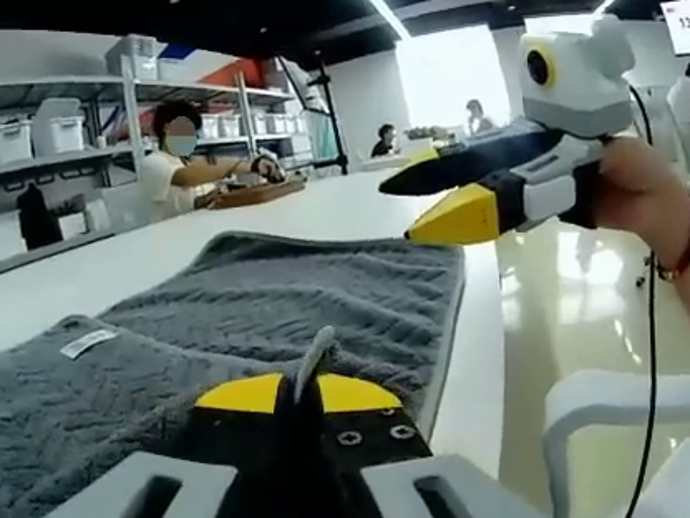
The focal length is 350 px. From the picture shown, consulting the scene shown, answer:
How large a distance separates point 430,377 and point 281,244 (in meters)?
0.312

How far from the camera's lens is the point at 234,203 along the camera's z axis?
1.293m

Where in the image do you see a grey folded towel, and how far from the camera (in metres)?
[254,302], 0.306 metres

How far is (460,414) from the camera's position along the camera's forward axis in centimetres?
14.7

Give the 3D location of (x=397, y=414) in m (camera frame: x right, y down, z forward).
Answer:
(0.015, 0.041, 0.085)

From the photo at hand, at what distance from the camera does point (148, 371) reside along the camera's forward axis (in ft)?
0.633

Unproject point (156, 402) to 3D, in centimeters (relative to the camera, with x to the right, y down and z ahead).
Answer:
(-9.8, 8.1, 16.0)

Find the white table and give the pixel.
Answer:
(5, 286)

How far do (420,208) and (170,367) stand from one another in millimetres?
526

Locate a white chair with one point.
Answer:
(602, 395)

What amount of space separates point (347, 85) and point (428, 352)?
587.3 cm

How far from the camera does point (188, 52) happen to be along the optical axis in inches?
127.98

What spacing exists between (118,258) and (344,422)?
0.720m

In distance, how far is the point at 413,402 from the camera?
0.155m

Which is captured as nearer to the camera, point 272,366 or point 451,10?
point 272,366

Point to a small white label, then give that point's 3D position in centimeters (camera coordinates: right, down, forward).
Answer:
(88,341), at (-20.9, 7.6, 23.1)

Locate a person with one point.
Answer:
(181, 153)

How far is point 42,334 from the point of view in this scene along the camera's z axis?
0.782 feet

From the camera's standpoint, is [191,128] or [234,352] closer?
[234,352]

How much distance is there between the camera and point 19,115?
1601 millimetres

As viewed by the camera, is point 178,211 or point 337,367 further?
point 178,211

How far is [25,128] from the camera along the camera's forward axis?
132.6 centimetres
